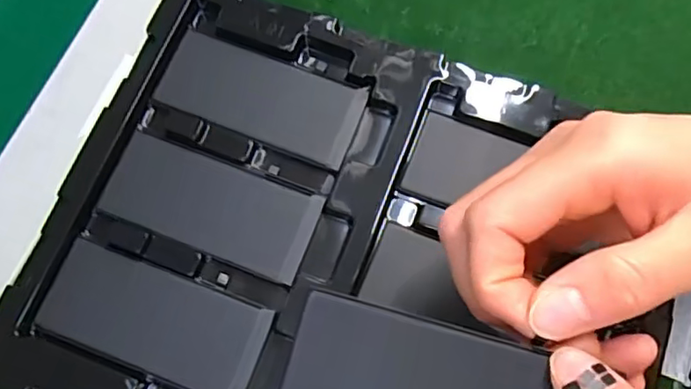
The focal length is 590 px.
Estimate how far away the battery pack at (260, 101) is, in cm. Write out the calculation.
Endpoints: (171, 58), (355, 131)
Actual size ~ 9.8 cm
Size in pixels = sqrt((355 - 171)**2 + (131 - 58)**2) = 198 px
Depth = focal length * actual size / size in pixels = 590 * 9.8 / 198 = 29.2 cm
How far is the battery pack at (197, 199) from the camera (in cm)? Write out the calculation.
Endpoints: (118, 162), (309, 242)
Actual size ~ 9.7 cm
Size in pixels = sqrt((309 - 118)**2 + (242 - 162)**2) = 207 px
Depth = focal length * actual size / size in pixels = 590 * 9.7 / 207 = 27.6 cm
